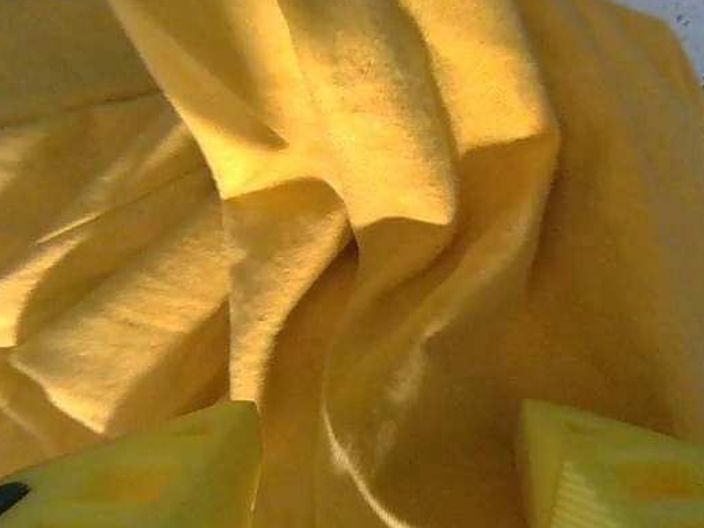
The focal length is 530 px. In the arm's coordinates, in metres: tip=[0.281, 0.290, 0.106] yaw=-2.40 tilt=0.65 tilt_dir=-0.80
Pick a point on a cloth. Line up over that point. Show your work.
Cloth: pixel (420, 187)
Spot straight below the gripper: (386, 427)
Error right in the image: about 0.007 m
Error up in the image: about 0.040 m
Image right, in the arm's axes = (cos(yaw), sin(yaw)) = (cos(-2.40), sin(-2.40)) = (-0.737, -0.675)
Image up, in the arm's axes = (-sin(yaw), cos(yaw)) = (0.675, -0.737)
Move = error right * image right + error up * image up = 0.007 * (-0.737, -0.675) + 0.040 * (0.675, -0.737) = (0.022, -0.034) m
Target = tip + move = (0.281, 0.290) + (0.022, -0.034) = (0.303, 0.256) m
Length of the move = sqrt(0.022^2 + (-0.034)^2) = 0.040 m
Lined up before moving (within 0.02 m)? 0.040 >= 0.02, so no
